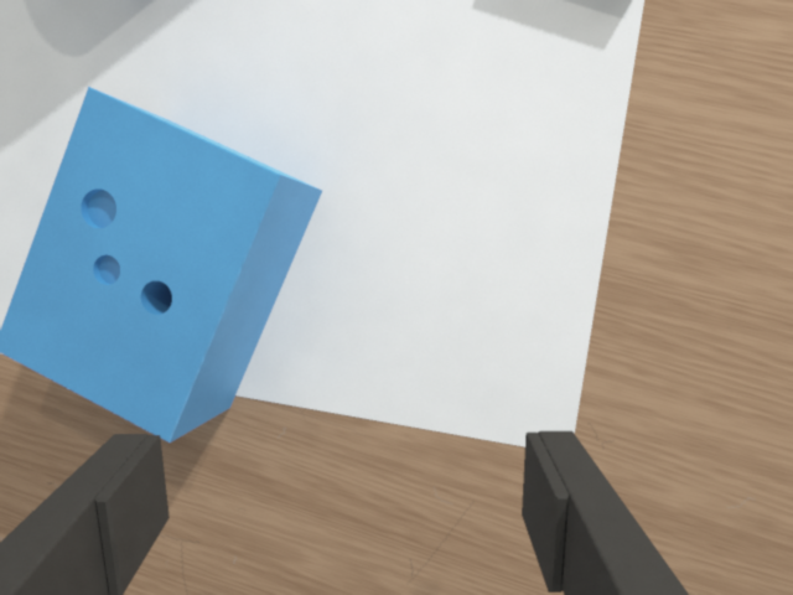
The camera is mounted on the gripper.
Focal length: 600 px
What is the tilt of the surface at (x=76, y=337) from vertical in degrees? 90
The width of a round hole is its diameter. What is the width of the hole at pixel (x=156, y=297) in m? 0.01
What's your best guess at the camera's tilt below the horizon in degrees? 80
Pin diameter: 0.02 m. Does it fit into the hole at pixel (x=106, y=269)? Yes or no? no
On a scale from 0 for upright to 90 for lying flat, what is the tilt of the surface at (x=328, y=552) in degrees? 90
